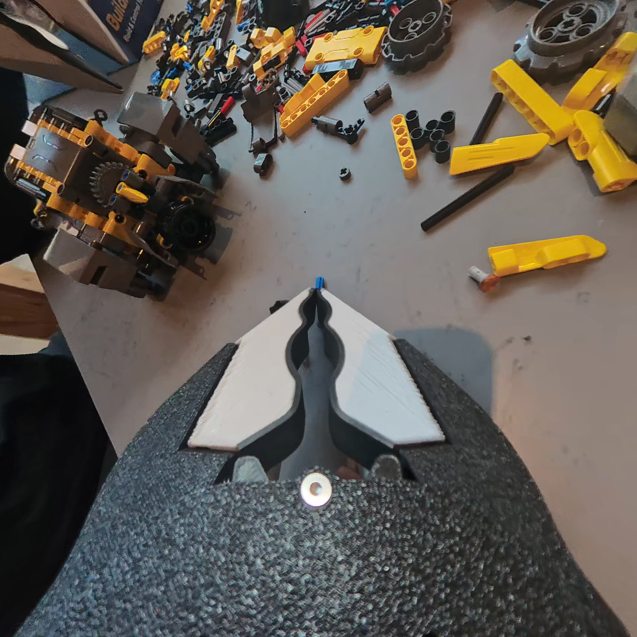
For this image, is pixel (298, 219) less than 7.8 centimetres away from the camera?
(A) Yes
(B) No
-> B
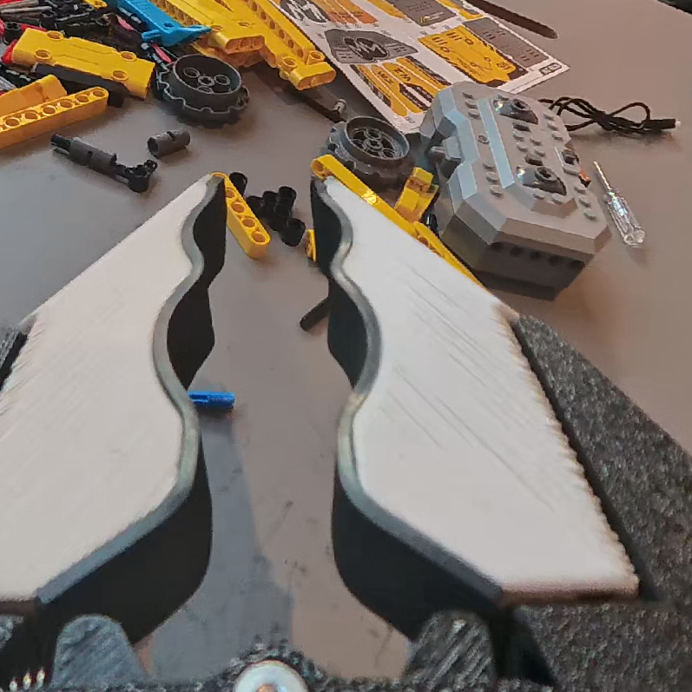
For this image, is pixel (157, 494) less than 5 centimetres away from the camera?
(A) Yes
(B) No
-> B
